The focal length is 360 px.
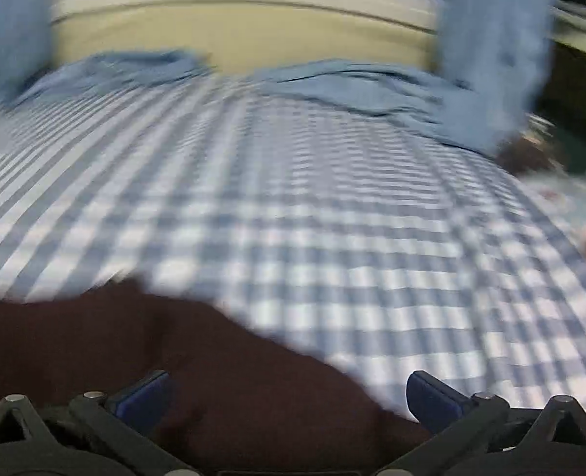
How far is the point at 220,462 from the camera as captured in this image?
0.165 m

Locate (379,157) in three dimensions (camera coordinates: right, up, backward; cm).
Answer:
(13.7, 13.2, -56.5)

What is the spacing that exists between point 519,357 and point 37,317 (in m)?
0.411

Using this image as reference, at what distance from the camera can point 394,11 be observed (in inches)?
33.63

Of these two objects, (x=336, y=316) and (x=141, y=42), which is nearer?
(x=336, y=316)

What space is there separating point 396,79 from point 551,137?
40.4 centimetres

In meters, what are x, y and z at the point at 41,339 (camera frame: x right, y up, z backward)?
(-0.187, -0.069, -0.213)

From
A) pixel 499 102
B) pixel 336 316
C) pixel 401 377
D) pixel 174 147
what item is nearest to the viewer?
pixel 401 377

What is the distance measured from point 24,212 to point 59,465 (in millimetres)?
429

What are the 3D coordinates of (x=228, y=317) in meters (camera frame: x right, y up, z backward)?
(-0.047, -0.057, -0.253)

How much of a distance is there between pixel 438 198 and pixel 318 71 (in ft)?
1.875

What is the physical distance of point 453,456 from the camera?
56mm

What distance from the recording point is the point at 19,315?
8.87 inches

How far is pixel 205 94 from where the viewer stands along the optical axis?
29.60 inches

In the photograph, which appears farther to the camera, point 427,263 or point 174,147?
point 174,147

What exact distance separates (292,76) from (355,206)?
609mm

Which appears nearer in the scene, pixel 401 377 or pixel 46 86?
pixel 401 377

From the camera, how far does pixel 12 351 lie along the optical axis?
7.82 inches

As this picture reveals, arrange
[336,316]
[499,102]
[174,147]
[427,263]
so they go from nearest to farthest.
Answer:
[336,316]
[427,263]
[174,147]
[499,102]

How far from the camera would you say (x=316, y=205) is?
420mm

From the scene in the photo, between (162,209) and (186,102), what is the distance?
41.3 centimetres

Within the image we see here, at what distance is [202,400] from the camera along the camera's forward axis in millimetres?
196

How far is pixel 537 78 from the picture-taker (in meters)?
0.620
